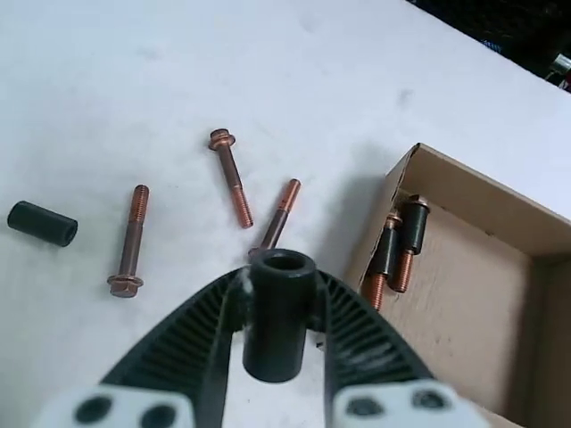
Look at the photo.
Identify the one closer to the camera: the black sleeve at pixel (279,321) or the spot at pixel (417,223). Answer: The black sleeve at pixel (279,321) is nearer the lens.
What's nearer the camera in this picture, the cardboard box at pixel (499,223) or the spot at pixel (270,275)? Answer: the spot at pixel (270,275)
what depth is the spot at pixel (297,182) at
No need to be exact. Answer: Depth: 30cm.
